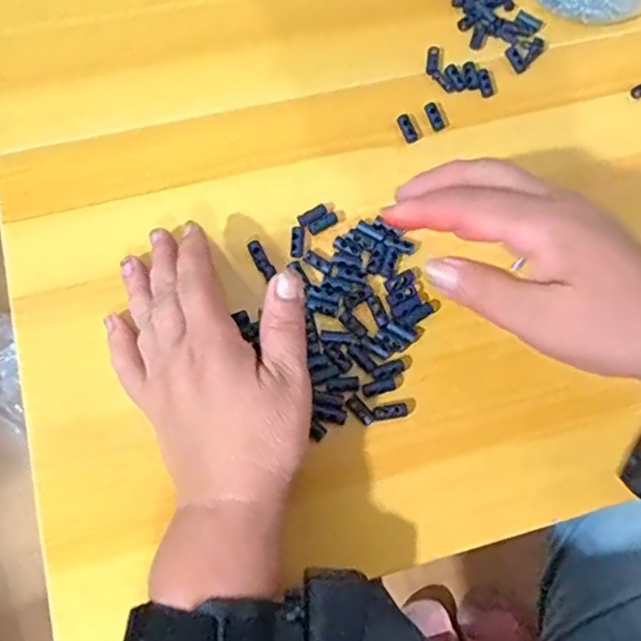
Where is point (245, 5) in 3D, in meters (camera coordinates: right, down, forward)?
(-0.051, -0.215, 0.415)

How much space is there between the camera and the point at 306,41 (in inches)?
16.25

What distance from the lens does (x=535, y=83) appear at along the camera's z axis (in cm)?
40.8

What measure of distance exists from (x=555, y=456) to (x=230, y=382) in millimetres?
186

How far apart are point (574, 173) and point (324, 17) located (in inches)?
7.83

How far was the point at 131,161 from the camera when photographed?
38.1 centimetres

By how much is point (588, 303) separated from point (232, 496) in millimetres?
169

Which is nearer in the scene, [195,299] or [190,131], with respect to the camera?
[195,299]

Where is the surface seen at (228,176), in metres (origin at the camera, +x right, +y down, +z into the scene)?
(-0.058, -0.090, 0.380)

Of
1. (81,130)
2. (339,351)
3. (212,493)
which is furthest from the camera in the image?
(81,130)

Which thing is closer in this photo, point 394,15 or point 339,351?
point 339,351

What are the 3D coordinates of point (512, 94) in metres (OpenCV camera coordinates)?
(0.128, -0.151, 0.404)

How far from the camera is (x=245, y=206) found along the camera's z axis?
1.228ft

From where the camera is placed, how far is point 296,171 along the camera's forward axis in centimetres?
38.4

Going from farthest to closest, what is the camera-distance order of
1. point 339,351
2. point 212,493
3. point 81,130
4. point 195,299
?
point 81,130
point 339,351
point 195,299
point 212,493

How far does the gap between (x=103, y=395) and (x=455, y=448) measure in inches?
7.77

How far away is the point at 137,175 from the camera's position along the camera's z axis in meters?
0.379

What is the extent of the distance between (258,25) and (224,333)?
0.779 feet

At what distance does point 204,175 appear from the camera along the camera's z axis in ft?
1.247

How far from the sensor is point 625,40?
0.420m

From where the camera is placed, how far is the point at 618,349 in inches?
9.59

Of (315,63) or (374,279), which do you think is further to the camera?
(315,63)

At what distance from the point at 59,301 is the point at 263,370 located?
0.475 feet
